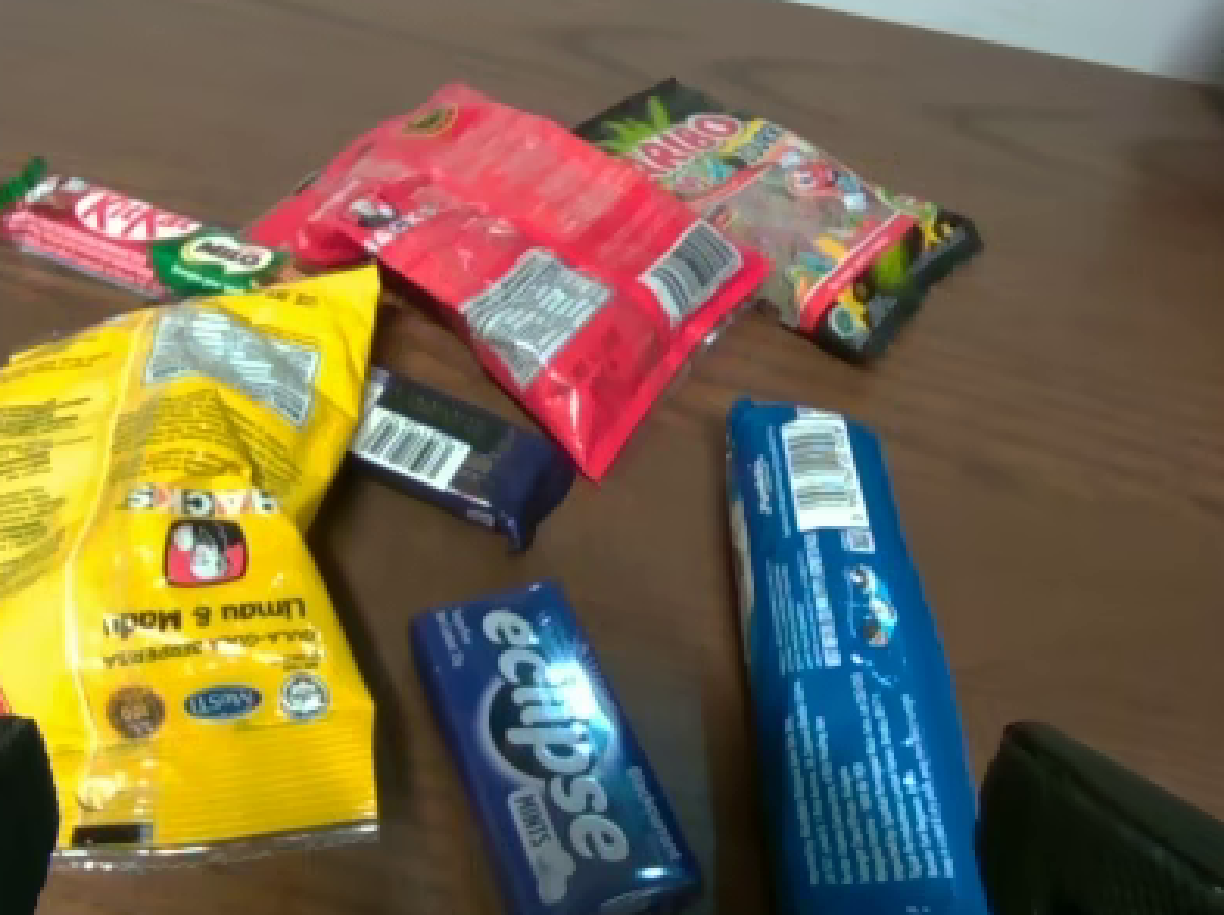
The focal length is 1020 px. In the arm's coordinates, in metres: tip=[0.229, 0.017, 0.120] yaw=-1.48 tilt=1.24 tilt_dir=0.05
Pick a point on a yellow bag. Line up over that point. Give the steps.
Yellow bag: pixel (116, 614)
Where the gripper would land: below the image
Gap right in the image ≈ -0.066 m
Gap up in the image ≈ 0.070 m
Image right, in the arm's axes = (cos(yaw), sin(yaw)) = (cos(-1.48), sin(-1.48)) = (0.091, -0.996)
Image up, in the arm's axes = (-sin(yaw), cos(yaw)) = (0.996, 0.091)
Move = gap right · image right + gap up · image up = -0.066 · (0.091, -0.996) + 0.070 · (0.996, 0.091) = (0.064, 0.072) m
New position = tip + move = (0.229, 0.017) + (0.064, 0.072) = (0.293, 0.089) m
Length of the move = √(0.064² + 0.072²) = 0.096 m
Lined up to begin with (within 0.02 m)? 0.096 ≥ 0.02, so no
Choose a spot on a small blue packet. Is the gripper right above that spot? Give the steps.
Small blue packet: pixel (587, 848)
Where the gripper would land: below the image
Gap right in the image ≈ 0.033 m
Gap up in the image ≈ 0.038 m
Image right, in the arm's axes = (cos(yaw), sin(yaw)) = (cos(-1.48), sin(-1.48)) = (0.091, -0.996)
Image up, in the arm's axes = (-sin(yaw), cos(yaw)) = (0.996, 0.091)
Move = gap right · image right + gap up · image up = 0.033 · (0.091, -0.996) + 0.038 · (0.996, 0.091) = (0.041, -0.029) m
New position = tip + move = (0.229, 0.017) + (0.041, -0.029) = (0.270, -0.012) m
Length of the move = √(0.041² + (-0.029)²) = 0.050 m
Lined up (within 0.02 m)? 0.050 ≥ 0.02, so no
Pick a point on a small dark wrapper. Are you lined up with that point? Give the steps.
Small dark wrapper: pixel (434, 446)
Where the gripper would land: below the image
Gap right in the image ≈ -0.005 m
Gap up in the image ≈ 0.148 m
Image right, in the arm's axes = (cos(yaw), sin(yaw)) = (cos(-1.48), sin(-1.48)) = (0.091, -0.996)
Image up, in the arm's axes = (-sin(yaw), cos(yaw)) = (0.996, 0.091)
Move = gap right · image right + gap up · image up = -0.005 · (0.091, -0.996) + 0.148 · (0.996, 0.091) = (0.147, 0.018) m
New position = tip + move = (0.229, 0.017) + (0.147, 0.018) = (0.376, 0.035) m
Length of the move = √(0.147² + 0.018²) = 0.148 m
Lined up (within 0.02 m)? 0.148 ≥ 0.02, so no
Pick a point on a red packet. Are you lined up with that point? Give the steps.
Red packet: pixel (580, 275)
Where the gripper would land: below the image
Gap right in the image ≈ 0.035 m
Gap up in the image ≈ 0.208 m
Image right, in the arm's axes = (cos(yaw), sin(yaw)) = (cos(-1.48), sin(-1.48)) = (0.091, -0.996)
Image up, in the arm's axes = (-sin(yaw), cos(yaw)) = (0.996, 0.091)
Move = gap right · image right + gap up · image up = 0.035 · (0.091, -0.996) + 0.208 · (0.996, 0.091) = (0.210, -0.016) m
New position = tip + move = (0.229, 0.017) + (0.210, -0.016) = (0.439, 0.001) m
Length of the move = √(0.210² + (-0.016)²) = 0.211 m
Lined up (within 0.02 m)? 0.211 ≥ 0.02, so no
